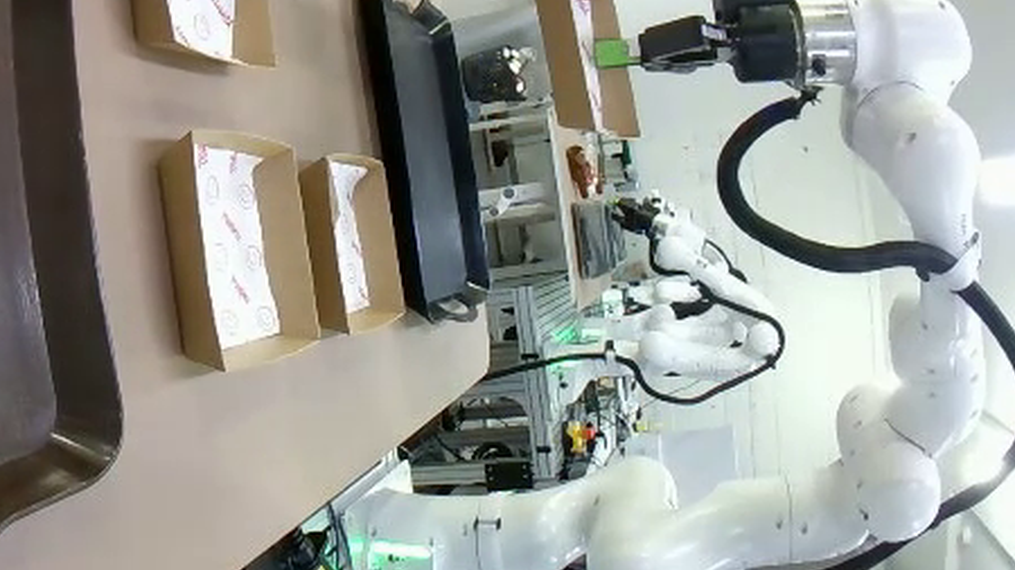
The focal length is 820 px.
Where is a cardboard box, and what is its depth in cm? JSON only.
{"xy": [384, 307], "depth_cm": 77.2}
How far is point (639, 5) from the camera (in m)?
4.071
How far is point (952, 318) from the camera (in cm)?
63.0
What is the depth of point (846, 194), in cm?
409.9
